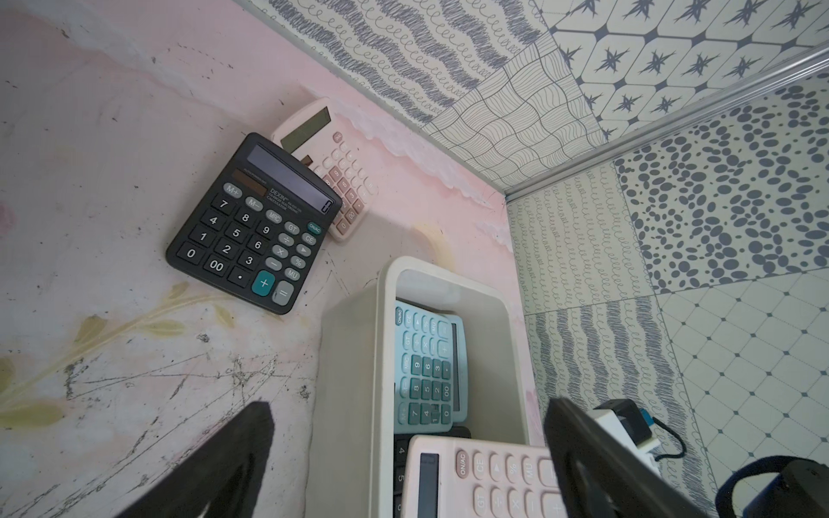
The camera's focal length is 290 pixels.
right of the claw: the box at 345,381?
No
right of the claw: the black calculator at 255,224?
No
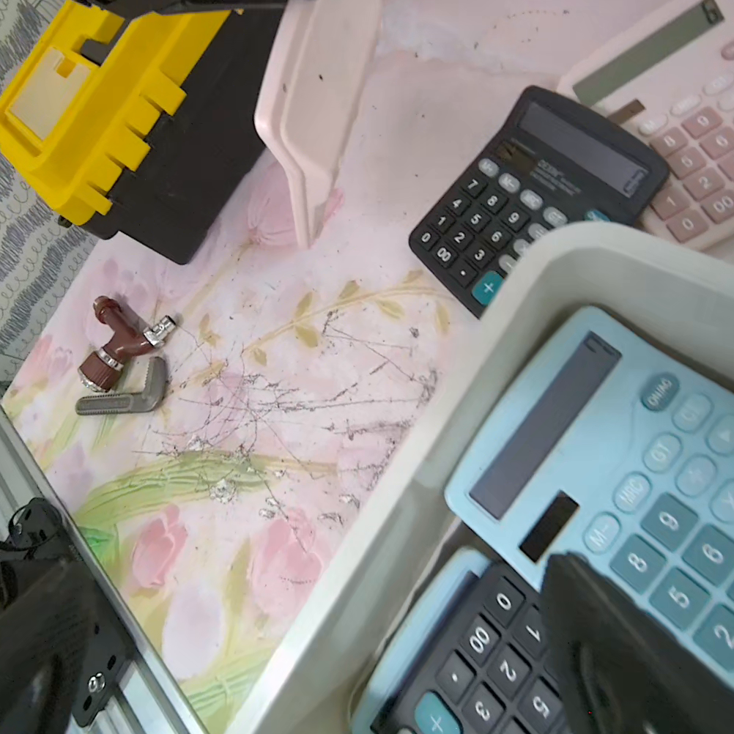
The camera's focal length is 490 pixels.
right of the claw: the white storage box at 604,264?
Yes
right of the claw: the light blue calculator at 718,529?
Yes
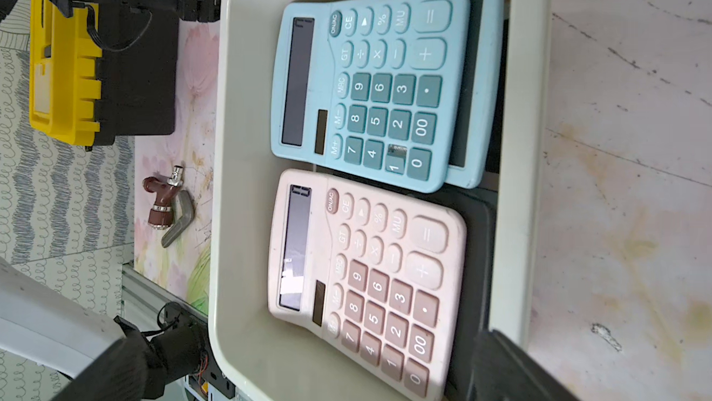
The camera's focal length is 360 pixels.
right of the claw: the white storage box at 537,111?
Yes
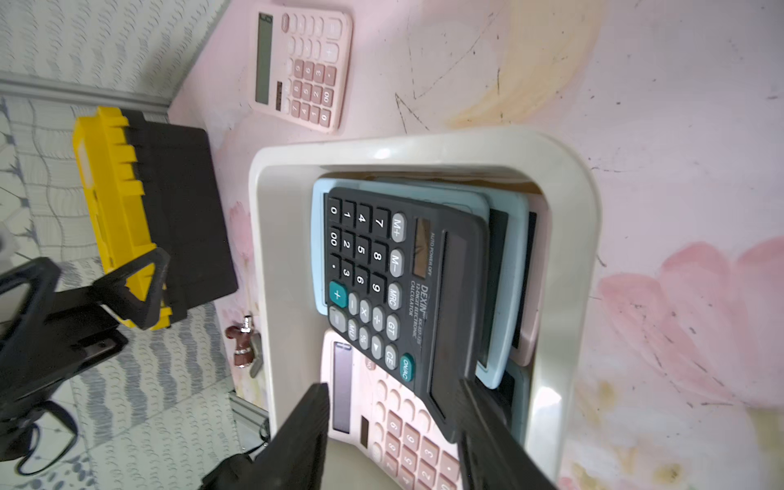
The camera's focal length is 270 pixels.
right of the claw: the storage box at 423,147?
Yes
